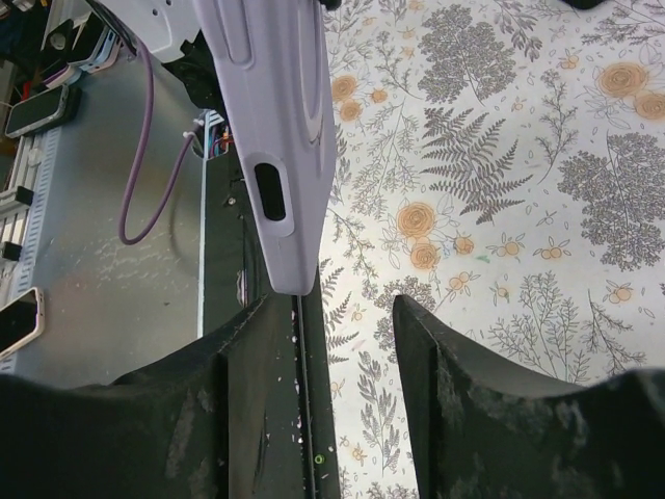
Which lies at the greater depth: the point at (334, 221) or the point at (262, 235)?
the point at (334, 221)

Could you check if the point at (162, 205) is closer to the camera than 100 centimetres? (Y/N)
Y

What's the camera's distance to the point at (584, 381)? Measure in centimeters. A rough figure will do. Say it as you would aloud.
thirty-two centimetres

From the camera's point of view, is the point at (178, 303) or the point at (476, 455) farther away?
the point at (178, 303)

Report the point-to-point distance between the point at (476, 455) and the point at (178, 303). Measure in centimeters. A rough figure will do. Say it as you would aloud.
fifty centimetres

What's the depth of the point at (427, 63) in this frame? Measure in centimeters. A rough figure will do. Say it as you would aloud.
forty-eight centimetres

